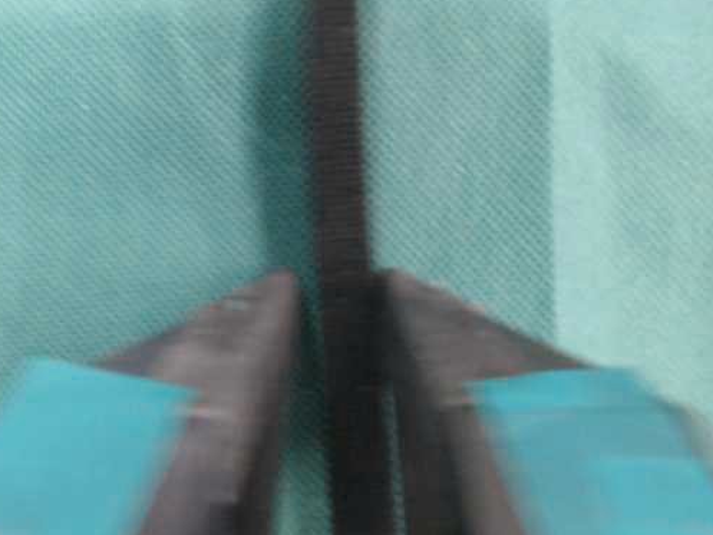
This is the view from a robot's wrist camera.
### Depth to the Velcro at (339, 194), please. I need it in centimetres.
around 14.7 centimetres

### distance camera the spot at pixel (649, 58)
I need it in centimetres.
around 14.7 centimetres

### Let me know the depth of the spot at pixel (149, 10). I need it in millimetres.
around 141 millimetres

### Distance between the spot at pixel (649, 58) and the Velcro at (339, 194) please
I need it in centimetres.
around 5.4 centimetres

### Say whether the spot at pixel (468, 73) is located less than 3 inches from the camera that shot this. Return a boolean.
false

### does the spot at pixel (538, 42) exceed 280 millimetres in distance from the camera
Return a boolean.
false

